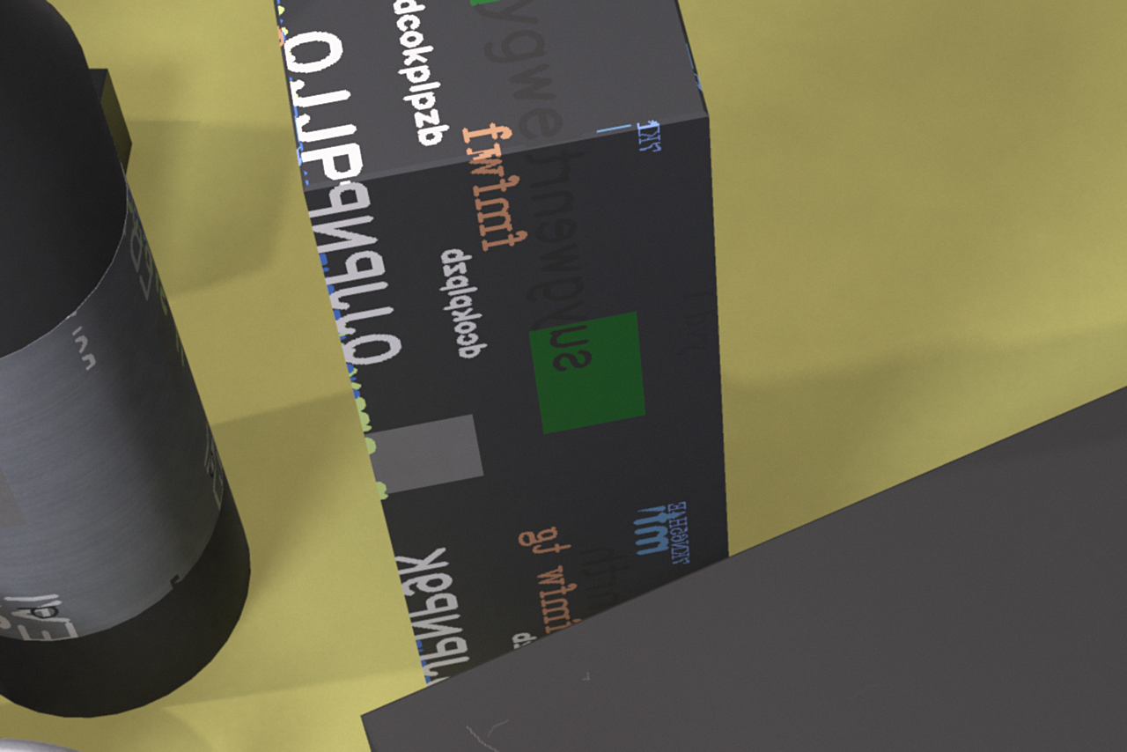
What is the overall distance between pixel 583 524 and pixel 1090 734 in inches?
4.65

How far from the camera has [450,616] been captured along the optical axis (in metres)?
0.619

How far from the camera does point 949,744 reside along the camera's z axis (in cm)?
55.7

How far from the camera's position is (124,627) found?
63.0 cm

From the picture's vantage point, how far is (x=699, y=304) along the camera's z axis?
53.5 cm

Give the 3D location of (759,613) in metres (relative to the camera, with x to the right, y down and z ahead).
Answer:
(0.042, 0.050, 0.577)

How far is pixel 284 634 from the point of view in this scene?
669 millimetres

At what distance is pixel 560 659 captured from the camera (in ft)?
1.884

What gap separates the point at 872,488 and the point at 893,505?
91 millimetres

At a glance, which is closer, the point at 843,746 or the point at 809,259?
the point at 843,746

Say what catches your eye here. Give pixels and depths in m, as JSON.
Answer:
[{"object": "box", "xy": [519, 298], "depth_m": 0.523}]

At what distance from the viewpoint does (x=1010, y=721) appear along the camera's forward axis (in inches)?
22.00

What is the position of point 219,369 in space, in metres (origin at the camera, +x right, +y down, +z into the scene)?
(-0.090, -0.002, 0.714)

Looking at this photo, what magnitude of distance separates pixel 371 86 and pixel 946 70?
29.5 centimetres

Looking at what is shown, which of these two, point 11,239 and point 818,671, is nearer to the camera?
point 11,239

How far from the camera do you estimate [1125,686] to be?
56.1 centimetres

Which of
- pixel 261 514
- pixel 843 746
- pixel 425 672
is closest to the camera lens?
pixel 843 746
